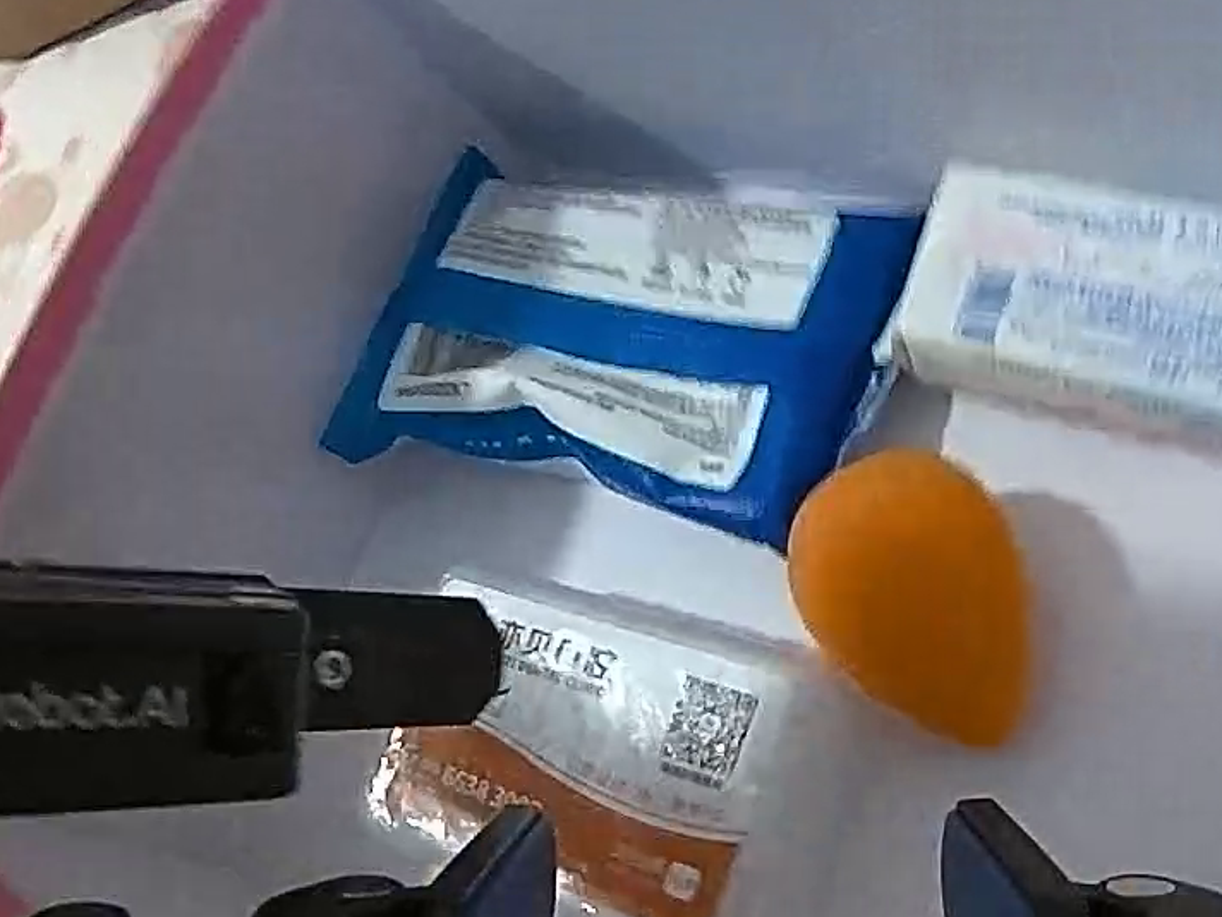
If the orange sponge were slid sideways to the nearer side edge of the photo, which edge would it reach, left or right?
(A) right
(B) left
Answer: A
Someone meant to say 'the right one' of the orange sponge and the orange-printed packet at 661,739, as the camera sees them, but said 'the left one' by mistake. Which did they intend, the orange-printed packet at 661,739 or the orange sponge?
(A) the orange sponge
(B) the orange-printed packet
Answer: A
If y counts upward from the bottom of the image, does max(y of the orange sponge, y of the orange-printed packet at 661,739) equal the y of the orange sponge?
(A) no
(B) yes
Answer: B
